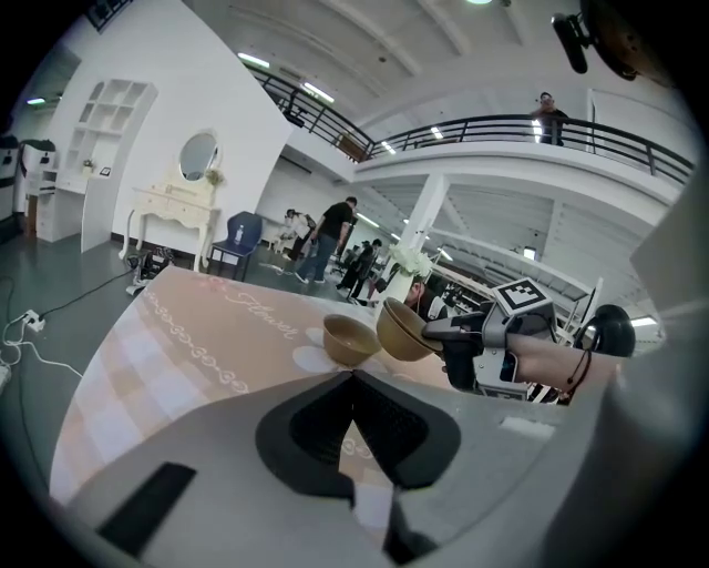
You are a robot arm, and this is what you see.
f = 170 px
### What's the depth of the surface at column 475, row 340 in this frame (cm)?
around 19.2 cm

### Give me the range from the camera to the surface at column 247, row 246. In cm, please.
around 175.9 cm

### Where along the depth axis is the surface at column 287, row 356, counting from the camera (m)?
around 0.231 m

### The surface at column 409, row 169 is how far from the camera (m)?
around 2.257 m

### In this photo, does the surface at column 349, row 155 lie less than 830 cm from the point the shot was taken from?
yes

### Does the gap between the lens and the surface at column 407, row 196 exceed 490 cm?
no

